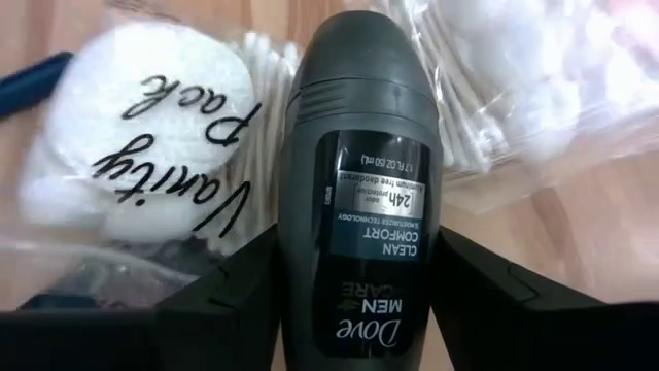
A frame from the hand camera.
The surface at 32,296 vs the dark grey oval bottle at 362,196, which is nearer the lens?
1) the surface at 32,296
2) the dark grey oval bottle at 362,196
2
The surface at 427,104 vs the surface at 486,115, which is nearer the lens?
1) the surface at 427,104
2) the surface at 486,115
1
In this photo, does the surface at 300,218 lie less than 40mm from the point the shot was taken from?
1) Yes
2) No
2
depth of the surface at 388,133
1) 79mm
2) 55mm
3) 114mm
4) 164mm
1
Depth to the surface at 246,271, please.
1) 183mm
2) 72mm
3) 115mm
4) 292mm
2
Is the surface at 354,186 more than 150mm from where the picture was taken?
1) No
2) Yes
1
